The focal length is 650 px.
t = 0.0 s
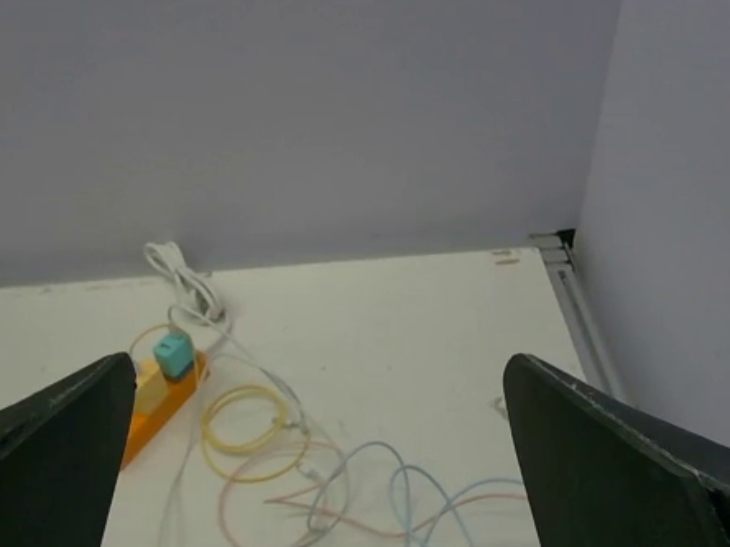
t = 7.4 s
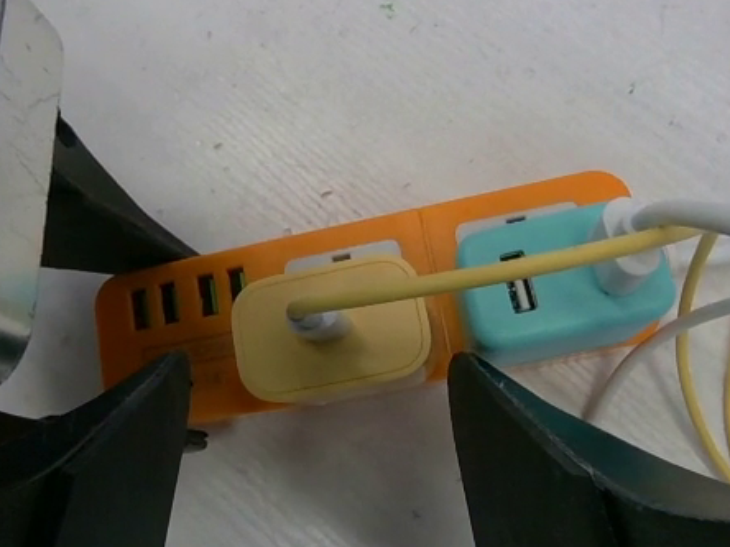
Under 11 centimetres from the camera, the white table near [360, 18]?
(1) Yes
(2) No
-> (2) No
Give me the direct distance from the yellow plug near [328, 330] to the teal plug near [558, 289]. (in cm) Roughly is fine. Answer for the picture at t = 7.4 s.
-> 5 centimetres
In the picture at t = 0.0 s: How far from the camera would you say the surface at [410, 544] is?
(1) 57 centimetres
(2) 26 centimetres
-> (1) 57 centimetres
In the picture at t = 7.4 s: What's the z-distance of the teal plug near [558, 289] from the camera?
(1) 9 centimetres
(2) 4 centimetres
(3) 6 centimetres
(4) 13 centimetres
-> (4) 13 centimetres
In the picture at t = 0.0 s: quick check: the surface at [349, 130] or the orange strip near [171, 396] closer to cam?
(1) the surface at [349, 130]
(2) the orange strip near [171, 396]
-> (2) the orange strip near [171, 396]
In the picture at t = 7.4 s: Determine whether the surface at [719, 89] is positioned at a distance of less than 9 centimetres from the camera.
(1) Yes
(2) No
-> (2) No
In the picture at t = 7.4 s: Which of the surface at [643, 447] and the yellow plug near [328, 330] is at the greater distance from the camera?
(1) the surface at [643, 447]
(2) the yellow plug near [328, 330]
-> (1) the surface at [643, 447]
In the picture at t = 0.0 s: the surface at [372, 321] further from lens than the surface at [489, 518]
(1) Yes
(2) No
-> (1) Yes
